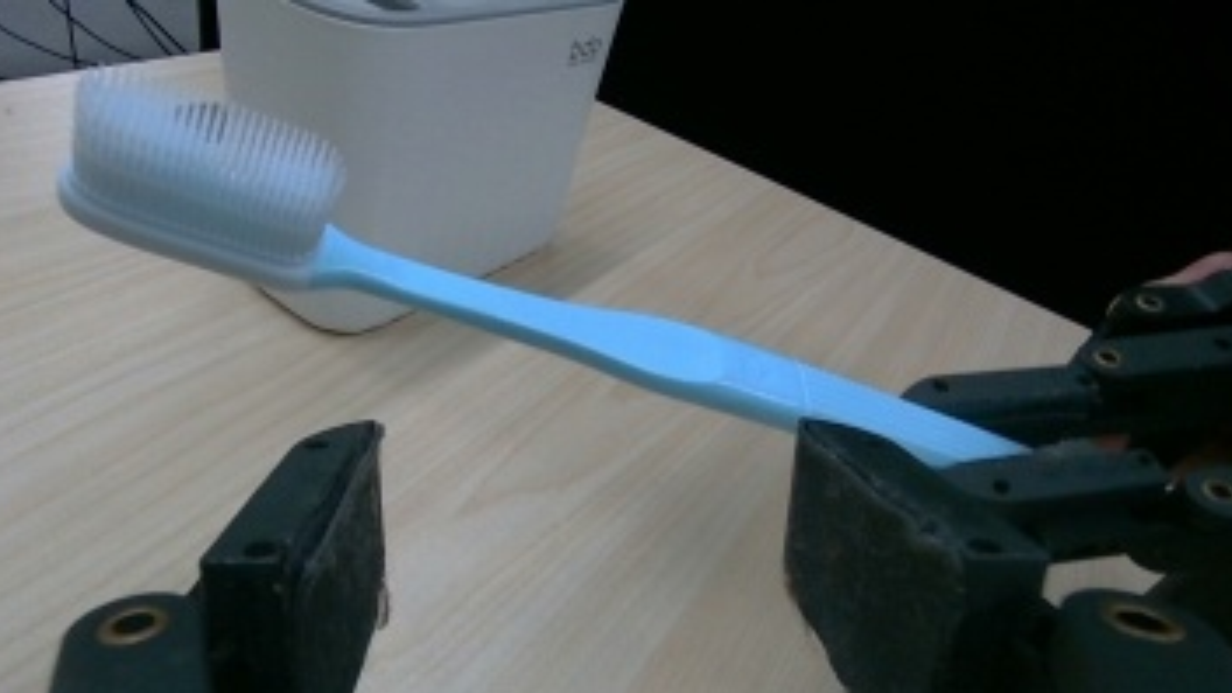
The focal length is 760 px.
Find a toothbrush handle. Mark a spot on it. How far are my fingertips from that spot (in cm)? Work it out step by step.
Where the fingertips would meet: pixel (593, 470), depth: about 11.4 cm
Toothbrush handle: pixel (670, 358), depth: about 12.0 cm
Forward = object depth - fingertip depth = 12.0 - 11.4 = 0.6 cm
Right of the fingertips: about 1.3 cm
Down from the fingertips: about -1.7 cm
Distance = sqrt(forward^2 + right^2 + down^2) = sqrt(0.6^2 + 1.3^2 + (-1.7)^2) = 2.2 cm
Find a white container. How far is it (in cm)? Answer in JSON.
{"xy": [442, 85], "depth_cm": 23.1}
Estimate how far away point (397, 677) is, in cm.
18.8
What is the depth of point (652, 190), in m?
0.43
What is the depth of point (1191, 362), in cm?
14.4
